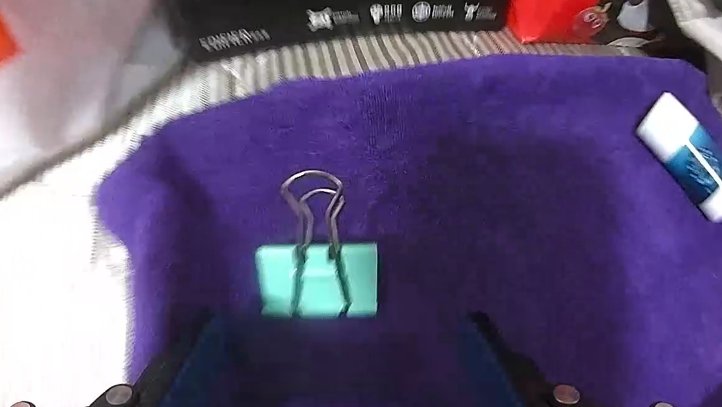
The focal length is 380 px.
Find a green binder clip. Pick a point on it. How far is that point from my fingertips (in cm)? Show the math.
Where the fingertips would meet: at (342, 316), depth ~ 13.1 cm
Green binder clip: at (309, 281), depth ~ 12.9 cm
Forward = object depth - fingertip depth = 12.9 - 13.1 = -0.2 cm
Right of the fingertips ~ -1.1 cm
Down from the fingertips ~ -1.3 cm
Distance = sqrt(forward**2 + right**2 + down**2) = sqrt((-0.2)**2 + (-1.1)**2 + (-1.3)**2) = 1.7 cm
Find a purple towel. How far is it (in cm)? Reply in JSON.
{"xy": [504, 186], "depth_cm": 15.4}
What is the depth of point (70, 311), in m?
0.140
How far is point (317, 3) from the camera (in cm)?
17.9
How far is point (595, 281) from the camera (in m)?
0.134
